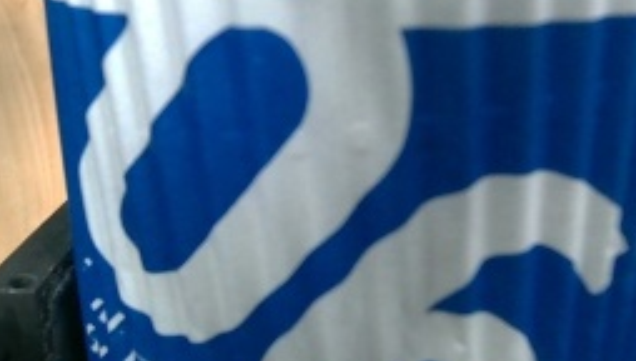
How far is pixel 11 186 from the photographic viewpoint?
25.8cm

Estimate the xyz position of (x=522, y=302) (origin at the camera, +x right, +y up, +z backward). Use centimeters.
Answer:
(1.9, -1.1, -5.1)

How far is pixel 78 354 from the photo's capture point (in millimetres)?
71

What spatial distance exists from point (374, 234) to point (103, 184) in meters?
0.027

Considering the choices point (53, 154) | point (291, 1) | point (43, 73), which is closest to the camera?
point (291, 1)

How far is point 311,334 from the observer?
0.051 meters

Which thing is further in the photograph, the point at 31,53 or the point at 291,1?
the point at 31,53

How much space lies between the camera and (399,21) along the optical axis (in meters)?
0.041

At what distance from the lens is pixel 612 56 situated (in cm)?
4.5

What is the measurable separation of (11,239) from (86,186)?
218 millimetres

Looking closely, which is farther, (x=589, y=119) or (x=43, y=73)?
(x=43, y=73)

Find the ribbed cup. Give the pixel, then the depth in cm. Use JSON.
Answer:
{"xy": [359, 189], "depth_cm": 4.6}

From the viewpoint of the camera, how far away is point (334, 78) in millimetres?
43

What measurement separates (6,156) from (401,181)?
28.0cm

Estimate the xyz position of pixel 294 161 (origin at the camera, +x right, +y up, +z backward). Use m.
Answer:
(-0.002, 0.002, -0.046)

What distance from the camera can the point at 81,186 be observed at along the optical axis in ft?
0.182

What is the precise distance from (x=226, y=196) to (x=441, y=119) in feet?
0.064

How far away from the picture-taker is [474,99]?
44mm
